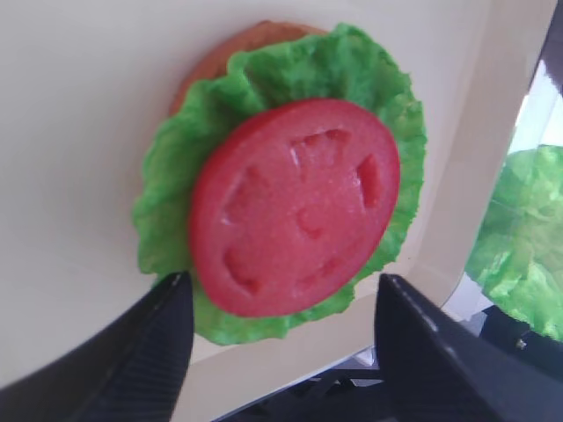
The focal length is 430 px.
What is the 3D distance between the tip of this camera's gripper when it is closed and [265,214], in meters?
0.024

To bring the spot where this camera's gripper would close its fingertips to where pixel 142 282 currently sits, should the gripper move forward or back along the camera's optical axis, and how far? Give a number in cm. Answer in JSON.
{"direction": "forward", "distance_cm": 3.6}

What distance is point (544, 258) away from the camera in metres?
0.256

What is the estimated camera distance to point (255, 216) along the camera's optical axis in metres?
0.130

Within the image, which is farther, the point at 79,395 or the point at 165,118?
the point at 165,118

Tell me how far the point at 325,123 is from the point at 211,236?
0.047 metres

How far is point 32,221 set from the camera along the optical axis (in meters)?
0.127

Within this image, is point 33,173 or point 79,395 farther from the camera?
point 33,173

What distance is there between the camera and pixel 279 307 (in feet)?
0.496

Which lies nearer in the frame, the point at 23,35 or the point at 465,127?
the point at 23,35

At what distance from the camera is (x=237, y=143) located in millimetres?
120

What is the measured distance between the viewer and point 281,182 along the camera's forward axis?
0.130 m

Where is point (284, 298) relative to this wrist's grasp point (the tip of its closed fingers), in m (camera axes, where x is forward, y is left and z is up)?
(0.030, 0.000, -0.009)

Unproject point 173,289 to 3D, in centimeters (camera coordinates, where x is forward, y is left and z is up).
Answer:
(10.4, 2.6, -2.3)

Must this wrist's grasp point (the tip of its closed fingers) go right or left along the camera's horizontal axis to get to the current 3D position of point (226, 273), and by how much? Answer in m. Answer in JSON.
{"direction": "left", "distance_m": 0.018}

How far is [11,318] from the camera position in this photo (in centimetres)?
13.6

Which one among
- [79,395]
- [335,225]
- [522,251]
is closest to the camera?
[79,395]

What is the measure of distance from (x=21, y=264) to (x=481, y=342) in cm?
12.6

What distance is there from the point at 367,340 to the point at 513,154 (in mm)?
135

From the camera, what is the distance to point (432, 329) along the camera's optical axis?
3.43 inches

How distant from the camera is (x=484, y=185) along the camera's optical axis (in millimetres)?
220

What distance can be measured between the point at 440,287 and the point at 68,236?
198mm

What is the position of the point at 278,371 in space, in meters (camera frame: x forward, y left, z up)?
(0.200, 0.002, -0.083)

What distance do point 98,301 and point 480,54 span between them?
193mm

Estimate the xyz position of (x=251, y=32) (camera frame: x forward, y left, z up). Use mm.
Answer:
(129, 9, 48)

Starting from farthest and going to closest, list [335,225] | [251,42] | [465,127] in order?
[465,127] → [335,225] → [251,42]

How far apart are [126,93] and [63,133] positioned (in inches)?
0.80
